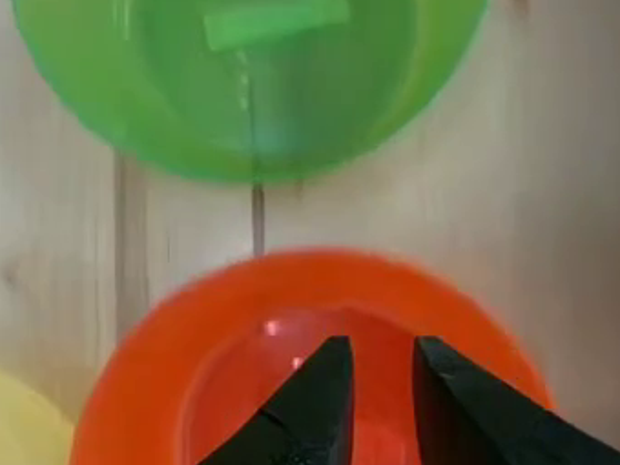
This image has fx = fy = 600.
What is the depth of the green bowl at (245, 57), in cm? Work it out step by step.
Actual size ≈ 13.3 cm
Opposite edges: (37, 62), (456, 62)
Size in pixels = 456 - 37 = 419 px
Distance from the camera = focal length · actual size / size in pixels = 600 · 13.3 / 419 = 19.0 cm
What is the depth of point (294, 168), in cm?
18.6
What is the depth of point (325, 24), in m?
0.188
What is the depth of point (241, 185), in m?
0.187
